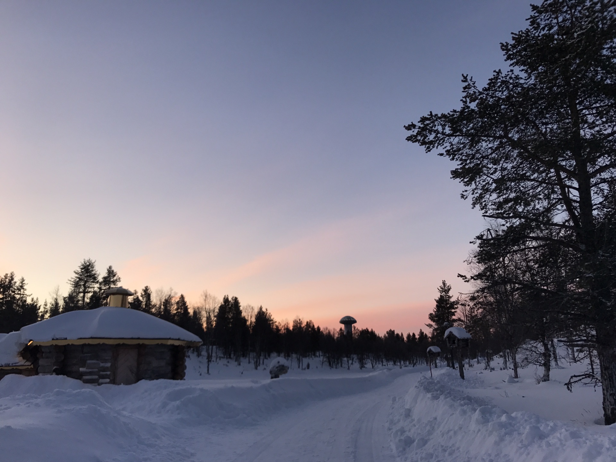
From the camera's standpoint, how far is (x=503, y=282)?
31.7 feet

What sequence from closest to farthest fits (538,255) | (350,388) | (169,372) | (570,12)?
(570,12)
(538,255)
(169,372)
(350,388)

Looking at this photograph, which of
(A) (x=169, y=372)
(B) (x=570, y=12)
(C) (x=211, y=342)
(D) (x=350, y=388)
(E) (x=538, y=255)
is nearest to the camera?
(B) (x=570, y=12)

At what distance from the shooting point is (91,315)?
19906 mm

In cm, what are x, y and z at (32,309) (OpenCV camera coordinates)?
(-3849, 1099, 5131)

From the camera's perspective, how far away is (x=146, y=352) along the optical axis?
19.2 meters

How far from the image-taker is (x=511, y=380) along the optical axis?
22.6 metres

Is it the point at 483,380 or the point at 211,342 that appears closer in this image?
the point at 483,380

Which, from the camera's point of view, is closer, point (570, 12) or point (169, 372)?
point (570, 12)

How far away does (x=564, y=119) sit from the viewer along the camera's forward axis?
961 cm

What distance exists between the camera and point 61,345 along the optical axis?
1808cm

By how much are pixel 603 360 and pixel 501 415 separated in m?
3.36

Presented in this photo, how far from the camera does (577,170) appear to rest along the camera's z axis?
9.87 m

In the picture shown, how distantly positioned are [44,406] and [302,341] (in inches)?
2533

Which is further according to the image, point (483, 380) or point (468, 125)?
point (483, 380)

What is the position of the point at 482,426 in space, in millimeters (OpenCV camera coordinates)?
(3488, 3919, 7367)

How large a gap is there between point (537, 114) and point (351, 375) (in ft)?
156

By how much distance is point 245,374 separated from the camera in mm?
49688

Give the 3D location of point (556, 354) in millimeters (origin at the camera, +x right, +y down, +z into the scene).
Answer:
(17881, 8877, 26453)

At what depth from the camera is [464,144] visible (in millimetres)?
10719

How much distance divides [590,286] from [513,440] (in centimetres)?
427

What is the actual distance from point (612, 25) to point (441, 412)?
9.41 metres

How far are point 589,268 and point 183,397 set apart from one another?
12339mm
